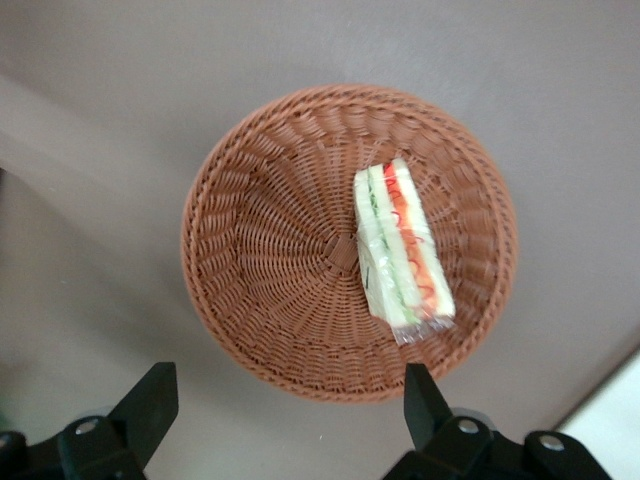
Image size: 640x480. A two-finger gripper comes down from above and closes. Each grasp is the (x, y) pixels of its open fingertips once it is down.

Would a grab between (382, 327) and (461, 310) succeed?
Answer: Yes

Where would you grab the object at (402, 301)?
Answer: [[362, 318], [467, 279]]

